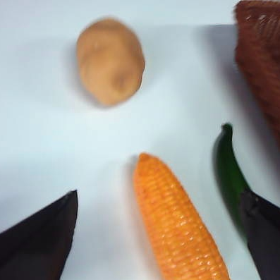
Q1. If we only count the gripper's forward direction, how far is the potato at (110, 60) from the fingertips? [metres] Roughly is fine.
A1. 0.17 metres.

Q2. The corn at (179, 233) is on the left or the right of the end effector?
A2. Right.

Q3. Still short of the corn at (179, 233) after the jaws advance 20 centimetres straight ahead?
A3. No.

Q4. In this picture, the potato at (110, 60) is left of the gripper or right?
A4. Left.

